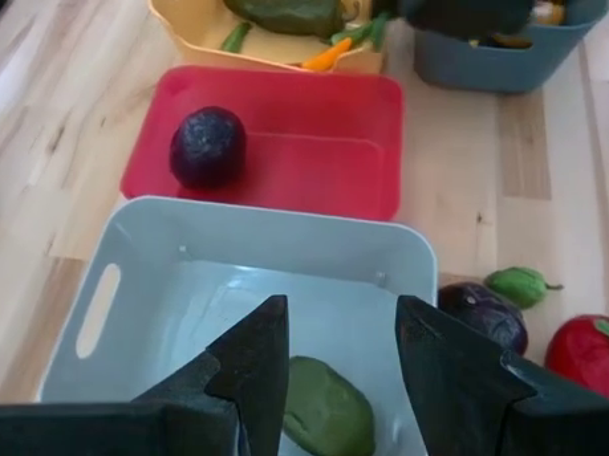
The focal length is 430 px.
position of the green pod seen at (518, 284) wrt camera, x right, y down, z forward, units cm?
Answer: (14.6, 2.8, 29.0)
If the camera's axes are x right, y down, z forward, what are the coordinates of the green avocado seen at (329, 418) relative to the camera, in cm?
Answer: (1.5, 9.5, 23.2)
